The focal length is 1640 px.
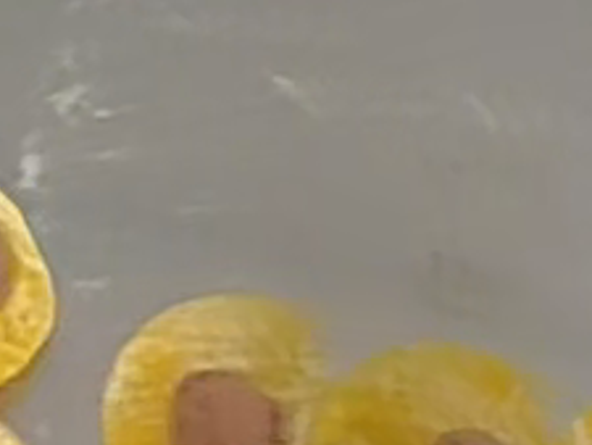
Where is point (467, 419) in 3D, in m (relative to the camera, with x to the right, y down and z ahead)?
(0.060, 0.069, 0.576)

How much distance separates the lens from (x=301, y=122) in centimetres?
64.9

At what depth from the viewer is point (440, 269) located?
61.2cm

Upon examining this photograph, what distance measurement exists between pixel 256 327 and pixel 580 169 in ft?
0.46

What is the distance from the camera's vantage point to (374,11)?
2.201 ft

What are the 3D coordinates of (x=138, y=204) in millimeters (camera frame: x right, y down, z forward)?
(-60, -7, 632)

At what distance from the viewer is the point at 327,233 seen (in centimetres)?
62.2

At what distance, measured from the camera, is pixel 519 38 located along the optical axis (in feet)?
2.17

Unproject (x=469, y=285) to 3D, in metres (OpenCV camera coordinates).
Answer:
(0.065, 0.024, 0.610)

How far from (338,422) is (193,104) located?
15.1 cm

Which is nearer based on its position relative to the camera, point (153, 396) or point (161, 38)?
point (153, 396)

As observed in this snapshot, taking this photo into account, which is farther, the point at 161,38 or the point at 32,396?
the point at 161,38

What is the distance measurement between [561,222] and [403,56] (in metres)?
0.10

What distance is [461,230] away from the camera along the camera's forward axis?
619mm

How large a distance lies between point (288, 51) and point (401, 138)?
6.3cm

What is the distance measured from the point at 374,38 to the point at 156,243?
4.94 inches

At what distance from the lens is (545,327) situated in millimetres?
602

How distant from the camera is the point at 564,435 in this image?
1.875ft

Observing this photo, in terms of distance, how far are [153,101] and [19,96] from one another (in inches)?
2.07

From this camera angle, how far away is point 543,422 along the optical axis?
0.57 m
